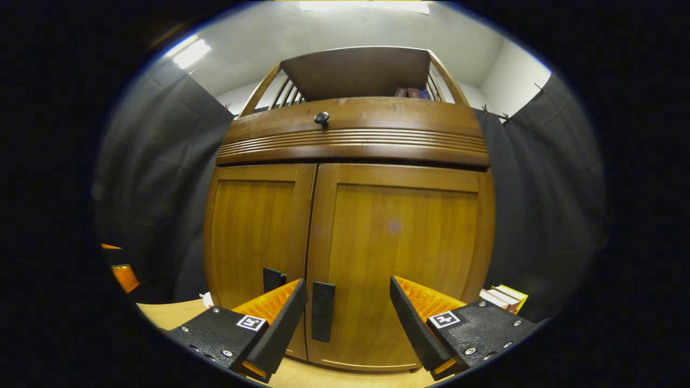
What's the distance to point (344, 92) from the camera position? Measure in m. A rough figure will do.

0.70 m

For point (233, 180) and the black knob at (322, 118), whose distance to the camera is larger?

point (233, 180)

Would you say point (425, 159) is behind point (264, 91), depth-wise, from the camera's view? (Y/N)

N

Report the depth value at point (463, 131). Measure in m. A rough figure will do.

0.23 m

